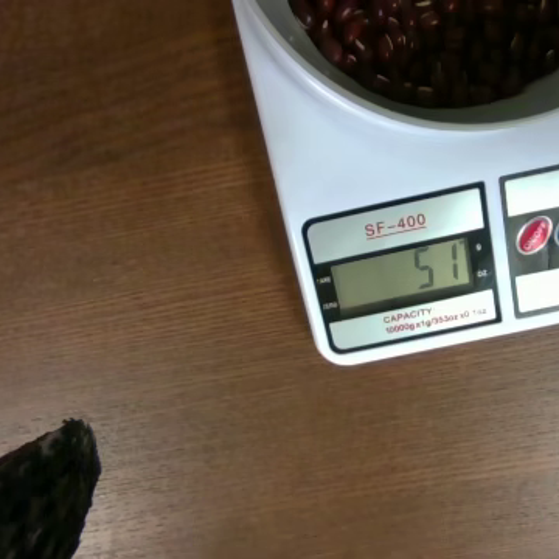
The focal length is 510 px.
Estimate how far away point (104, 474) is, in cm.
23.2
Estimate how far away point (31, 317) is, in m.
0.219
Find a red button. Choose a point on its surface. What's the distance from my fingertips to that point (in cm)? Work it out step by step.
Where the fingertips would meet: pixel (337, 459), depth ≈ 9.5 cm
Red button: pixel (536, 232), depth ≈ 18.8 cm
Ahead = object depth - fingertip depth = 18.8 - 9.5 = 9.3 cm
Right of the fingertips ≈ 7.3 cm
Down from the fingertips ≈ -5.2 cm
Distance = √(ahead² + right² + down²) = √(9.3² + 7.3² + (-5.2)²) = 12.9 cm
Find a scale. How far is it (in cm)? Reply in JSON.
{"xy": [474, 235], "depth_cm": 18.9}
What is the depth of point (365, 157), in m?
0.180
